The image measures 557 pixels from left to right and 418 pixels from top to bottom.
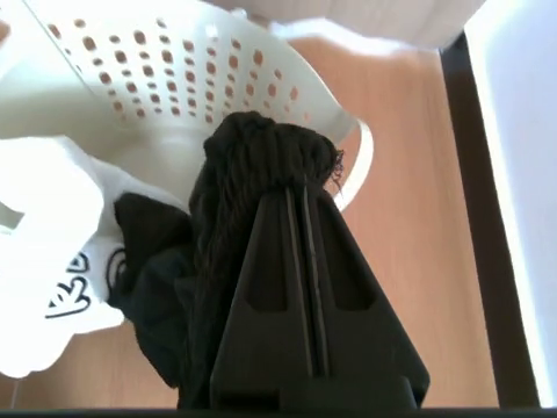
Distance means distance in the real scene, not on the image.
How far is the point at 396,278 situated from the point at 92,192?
1.888 feet

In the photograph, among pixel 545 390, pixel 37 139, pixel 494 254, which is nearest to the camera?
pixel 37 139

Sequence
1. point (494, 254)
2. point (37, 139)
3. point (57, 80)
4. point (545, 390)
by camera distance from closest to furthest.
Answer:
point (37, 139) < point (57, 80) < point (545, 390) < point (494, 254)

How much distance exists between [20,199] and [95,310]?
0.146 meters

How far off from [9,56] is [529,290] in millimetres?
849

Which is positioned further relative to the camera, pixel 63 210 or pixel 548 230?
pixel 548 230

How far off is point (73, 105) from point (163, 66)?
14.6 centimetres

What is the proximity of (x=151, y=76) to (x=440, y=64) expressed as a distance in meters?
0.703

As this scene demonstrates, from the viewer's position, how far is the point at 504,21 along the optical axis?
746 mm

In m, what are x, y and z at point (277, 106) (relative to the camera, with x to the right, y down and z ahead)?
(-0.001, -0.145, 0.534)

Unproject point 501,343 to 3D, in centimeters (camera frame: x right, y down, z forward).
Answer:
(41.2, 24.8, 70.0)

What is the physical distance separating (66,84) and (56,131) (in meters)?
0.072

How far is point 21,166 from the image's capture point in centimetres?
33.6

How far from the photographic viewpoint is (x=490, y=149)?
76.6 centimetres

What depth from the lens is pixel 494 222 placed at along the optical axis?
0.741 m

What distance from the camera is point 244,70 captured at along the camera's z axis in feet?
1.757

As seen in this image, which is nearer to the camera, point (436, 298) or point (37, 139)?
point (37, 139)

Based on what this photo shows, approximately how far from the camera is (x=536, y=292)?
2.110 ft

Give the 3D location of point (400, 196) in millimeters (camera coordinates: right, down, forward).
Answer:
(257, -25, 797)

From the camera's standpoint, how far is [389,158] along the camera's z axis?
2.704ft

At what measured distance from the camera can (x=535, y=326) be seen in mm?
638

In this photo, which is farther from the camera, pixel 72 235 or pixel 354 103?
pixel 354 103

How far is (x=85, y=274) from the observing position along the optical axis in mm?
329
